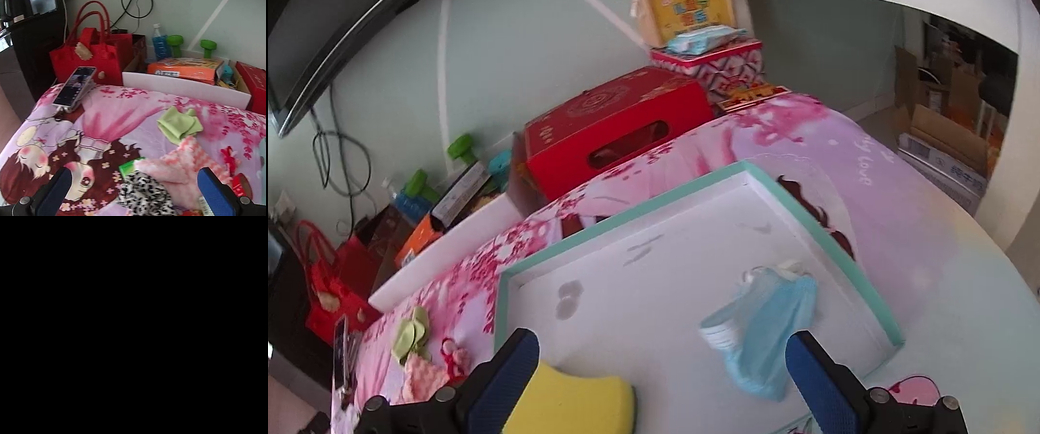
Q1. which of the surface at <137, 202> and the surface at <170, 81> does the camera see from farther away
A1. the surface at <170, 81>

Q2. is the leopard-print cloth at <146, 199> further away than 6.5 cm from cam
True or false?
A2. true

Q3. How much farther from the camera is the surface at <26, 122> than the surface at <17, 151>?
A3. 8.0 cm

